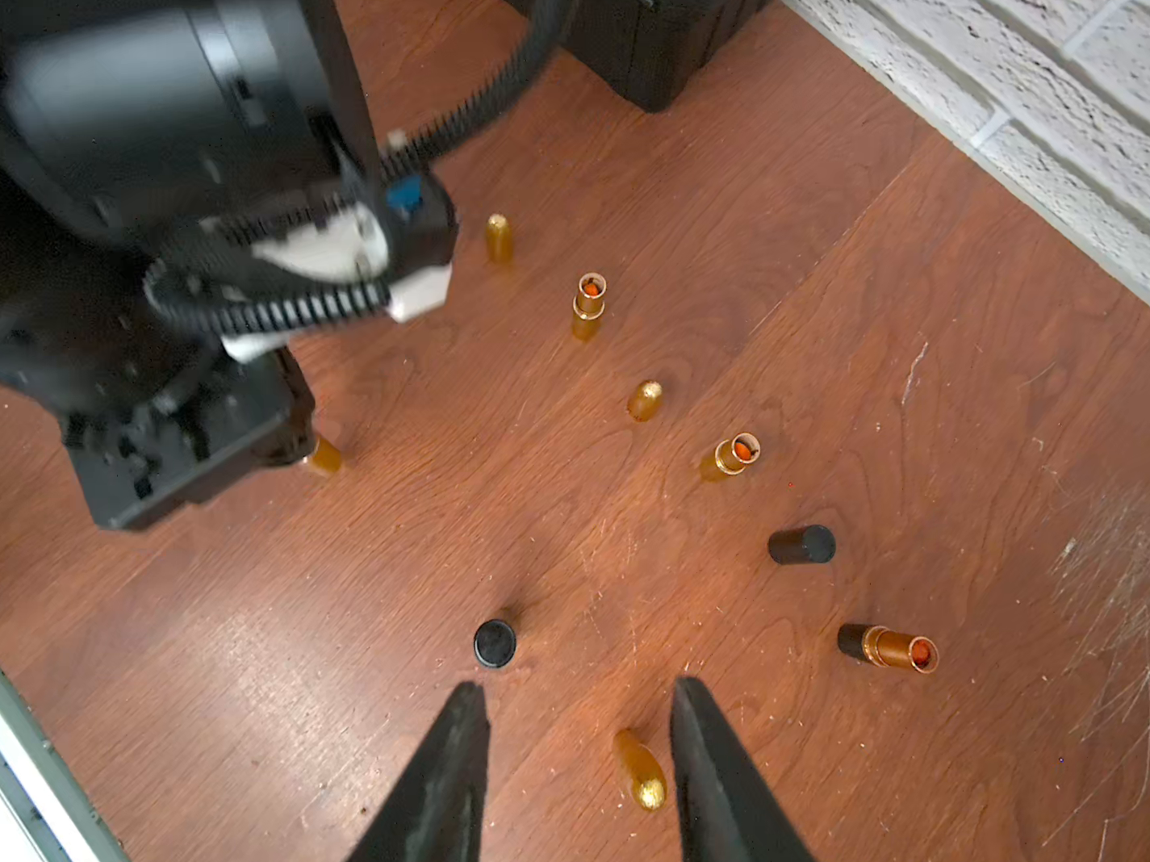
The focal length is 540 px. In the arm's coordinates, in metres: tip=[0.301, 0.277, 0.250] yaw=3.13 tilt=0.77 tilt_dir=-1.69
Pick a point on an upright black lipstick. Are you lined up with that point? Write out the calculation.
Upright black lipstick: at (496, 642)
Spot straight below the gripper: (546, 625)
Gap right in the picture ≈ -0.025 m
Gap up in the picture ≈ -0.001 m
Picture right, in the arm's axes = (cos(yaw), sin(yaw)) = (cos(3.13), sin(3.13)) = (-1.000, 0.012)
Picture up, in the arm's axes = (-sin(yaw), cos(yaw)) = (-0.012, -1.000)
Move = gap right × picture right + gap up × picture up = -0.025 × (-1.000, 0.012) + (-0.001) × (-0.012, -1.000) = (0.025, 0.001) m
Target = tip + move = (0.301, 0.277) + (0.025, 0.001) = (0.326, 0.278) m
Distance to move = √(0.025² + 0.001²) = 0.025 m
Lined up (within 0.02 m)? 0.025 ≥ 0.02, so no
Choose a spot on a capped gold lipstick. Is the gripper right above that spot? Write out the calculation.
Capped gold lipstick: at (641, 767)
Spot straight below the gripper: (546, 625)
Gap right in the picture ≈ 0.047 m
Gap up in the picture ≈ -0.055 m
Picture right, in the arm's axes = (cos(yaw), sin(yaw)) = (cos(3.13), sin(3.13)) = (-1.000, 0.012)
Picture up, in the arm's axes = (-sin(yaw), cos(yaw)) = (-0.012, -1.000)
Move = gap right × picture right + gap up × picture up = 0.047 × (-1.000, 0.012) + (-0.055) × (-0.012, -1.000) = (-0.046, 0.056) m
Target = tip + move = (0.301, 0.277) + (-0.046, 0.056) = (0.255, 0.333) m
Distance to move = √((-0.046)² + 0.056²) = 0.072 m
Lined up (within 0.02 m)? 0.072 ≥ 0.02, so no
